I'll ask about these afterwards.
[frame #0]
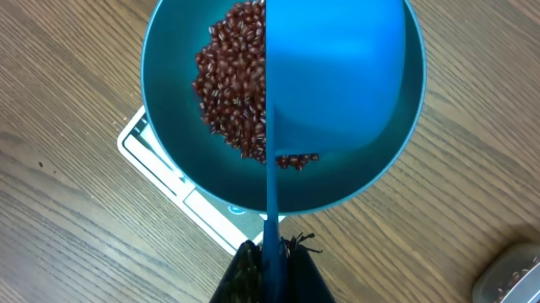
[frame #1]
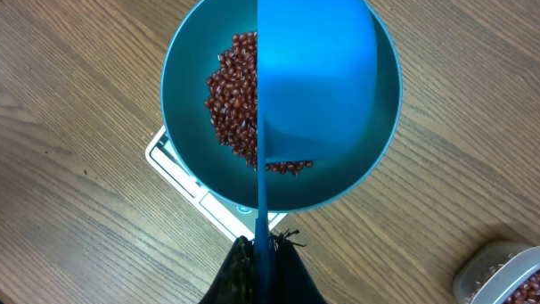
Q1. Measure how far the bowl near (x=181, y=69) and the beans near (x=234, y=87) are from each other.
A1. Approximately 4.6 centimetres.

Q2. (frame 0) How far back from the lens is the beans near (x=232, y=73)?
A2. Somewhere near 24.1 centimetres.

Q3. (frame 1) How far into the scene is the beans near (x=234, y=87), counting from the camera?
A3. 24.5 centimetres.

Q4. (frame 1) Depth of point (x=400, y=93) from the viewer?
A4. Approximately 18.5 centimetres.

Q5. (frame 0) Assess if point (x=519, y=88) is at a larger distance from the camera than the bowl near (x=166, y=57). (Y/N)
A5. Y

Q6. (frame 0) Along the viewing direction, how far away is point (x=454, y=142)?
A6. Approximately 28.9 centimetres.

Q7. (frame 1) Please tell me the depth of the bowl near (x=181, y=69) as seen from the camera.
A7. Roughly 22.0 centimetres from the viewpoint.

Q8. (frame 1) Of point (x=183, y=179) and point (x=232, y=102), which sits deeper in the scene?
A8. Point (x=183, y=179) is the farther one.

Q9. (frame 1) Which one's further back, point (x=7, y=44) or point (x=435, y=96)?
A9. Probably point (x=7, y=44).

